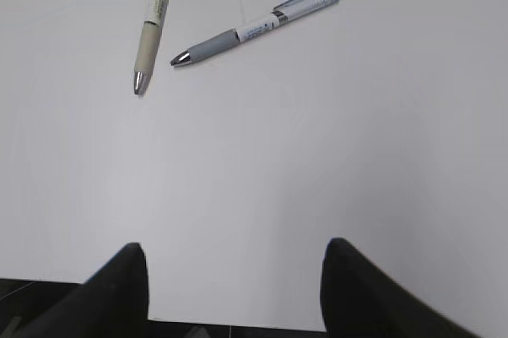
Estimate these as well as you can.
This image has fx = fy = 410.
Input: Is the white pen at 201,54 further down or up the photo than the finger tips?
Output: up
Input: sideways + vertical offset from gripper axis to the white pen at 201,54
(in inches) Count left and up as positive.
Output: 0.8, 1.4
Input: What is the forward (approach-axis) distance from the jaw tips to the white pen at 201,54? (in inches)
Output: 8.7
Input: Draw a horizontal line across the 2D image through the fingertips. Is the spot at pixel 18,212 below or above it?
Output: above
